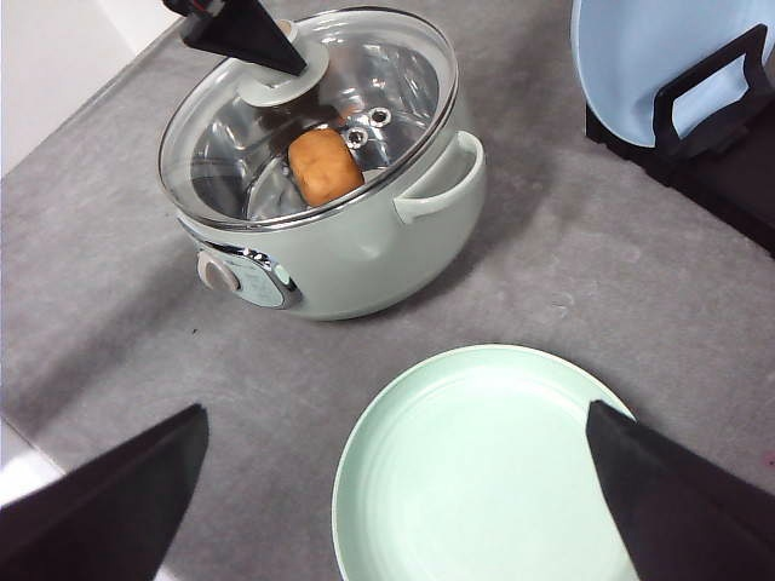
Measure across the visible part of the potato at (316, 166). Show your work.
Actual size ~ 4.9 cm
Edges: (294, 178), (349, 151)
Size in pixels = sqrt((349 - 294)**2 + (178 - 151)**2) = 61 px
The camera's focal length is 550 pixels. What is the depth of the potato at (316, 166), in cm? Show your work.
Depth = focal length * actual size / size in pixels = 550 * 4.9 / 61 = 44.2 cm
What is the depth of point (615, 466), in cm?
10.6
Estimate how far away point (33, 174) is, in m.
0.745
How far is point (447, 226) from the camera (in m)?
0.393
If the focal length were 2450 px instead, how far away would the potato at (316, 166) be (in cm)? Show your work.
Depth = focal length * actual size / size in pixels = 2450 * 4.9 / 61 = 196.8 cm
